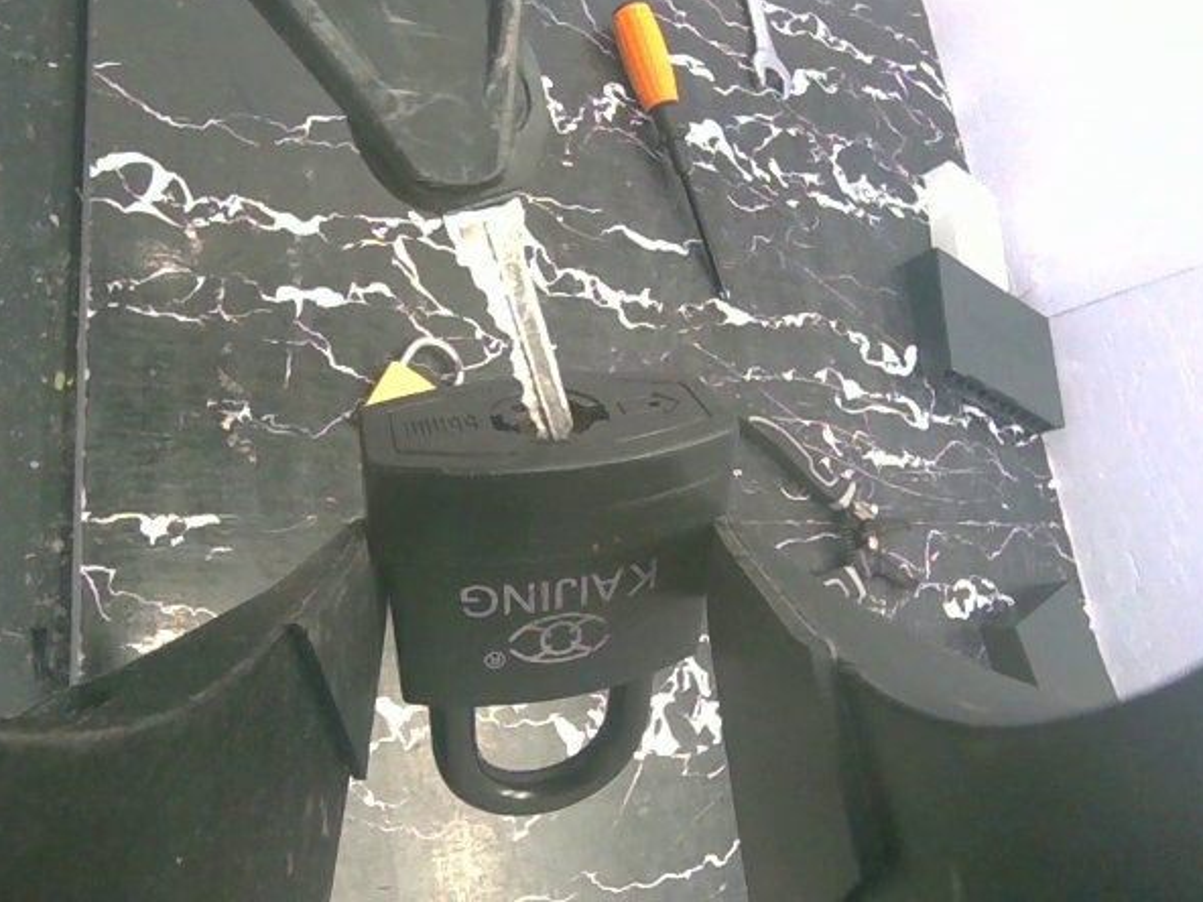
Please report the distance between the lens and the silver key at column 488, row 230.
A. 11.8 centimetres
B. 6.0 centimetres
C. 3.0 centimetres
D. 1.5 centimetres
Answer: A
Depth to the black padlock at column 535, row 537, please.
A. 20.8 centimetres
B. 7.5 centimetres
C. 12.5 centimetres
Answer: C
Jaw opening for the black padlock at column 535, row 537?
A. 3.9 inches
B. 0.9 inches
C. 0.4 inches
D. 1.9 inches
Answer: D
